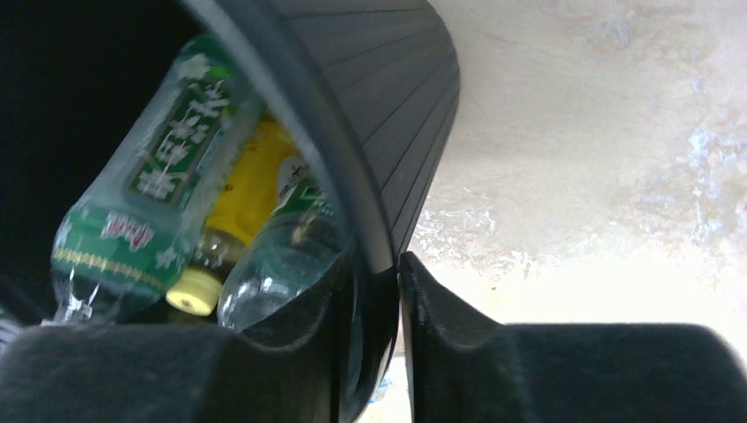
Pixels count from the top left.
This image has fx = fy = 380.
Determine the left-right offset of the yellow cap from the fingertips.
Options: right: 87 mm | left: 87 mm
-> left: 87 mm
